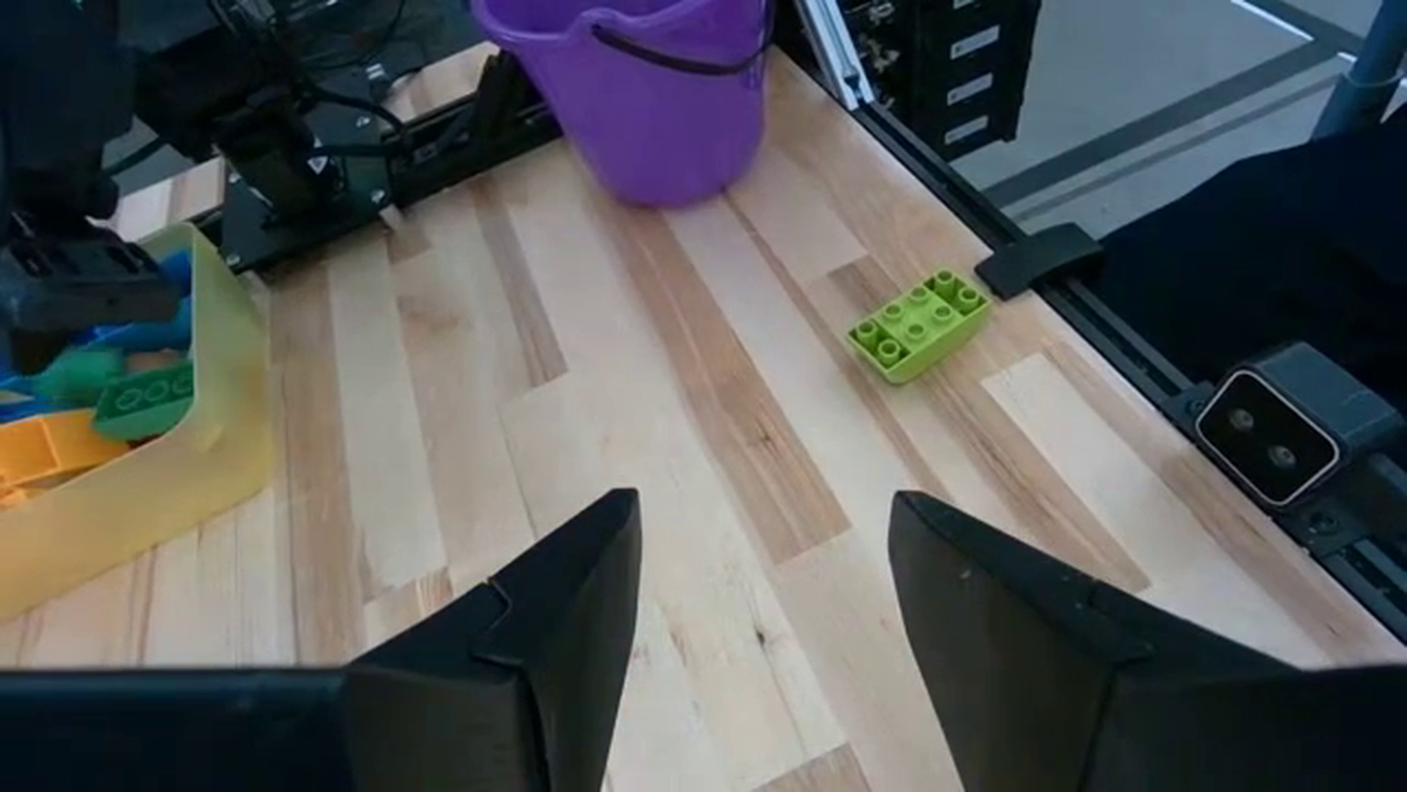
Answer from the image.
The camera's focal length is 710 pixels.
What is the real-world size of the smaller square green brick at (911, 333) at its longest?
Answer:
6.3 centimeters
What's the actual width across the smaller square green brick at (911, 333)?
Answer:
3.6 centimeters
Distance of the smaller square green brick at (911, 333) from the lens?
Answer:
33.6 centimeters
